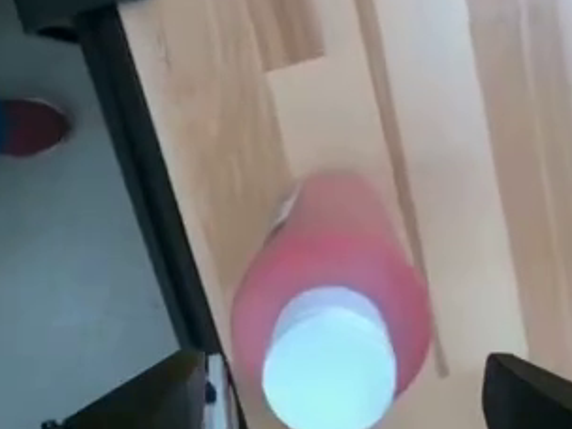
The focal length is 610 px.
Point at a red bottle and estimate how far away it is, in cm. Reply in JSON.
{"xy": [332, 303], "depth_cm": 12.9}
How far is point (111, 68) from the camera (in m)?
0.265
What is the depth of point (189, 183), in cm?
27.8
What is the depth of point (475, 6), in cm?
24.8
